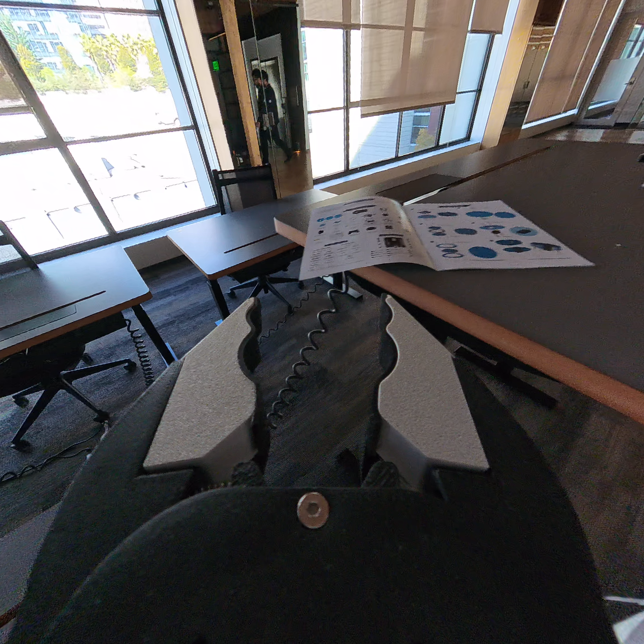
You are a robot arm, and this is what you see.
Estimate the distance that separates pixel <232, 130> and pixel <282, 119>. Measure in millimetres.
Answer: 552
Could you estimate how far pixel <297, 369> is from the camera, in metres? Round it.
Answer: 1.79
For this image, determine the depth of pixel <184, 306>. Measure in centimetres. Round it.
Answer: 243
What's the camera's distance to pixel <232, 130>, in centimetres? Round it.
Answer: 248
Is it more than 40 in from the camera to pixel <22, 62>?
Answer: Yes
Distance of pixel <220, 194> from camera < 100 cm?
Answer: No
